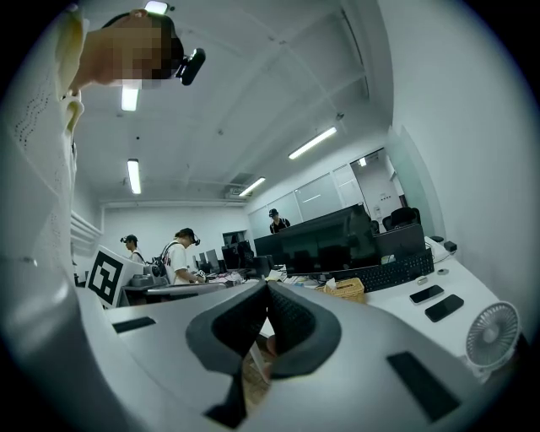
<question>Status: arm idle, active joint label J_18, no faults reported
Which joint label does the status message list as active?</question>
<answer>The active joint label is J_18.</answer>
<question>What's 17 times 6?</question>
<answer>17 times 6 is 102.</answer>
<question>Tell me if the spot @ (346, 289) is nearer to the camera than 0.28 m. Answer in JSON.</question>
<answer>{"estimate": false}</answer>
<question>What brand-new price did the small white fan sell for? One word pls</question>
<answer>Unknown</answer>
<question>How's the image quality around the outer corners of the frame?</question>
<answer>Dark, with heavy fisheye vignetting</answer>
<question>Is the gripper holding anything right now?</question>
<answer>I can't tell for sure, since the black fingertips are nearly together and something tan is partly visible just beneath them.</answer>
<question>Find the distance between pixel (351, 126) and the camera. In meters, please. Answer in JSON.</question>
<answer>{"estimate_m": 2.37}</answer>
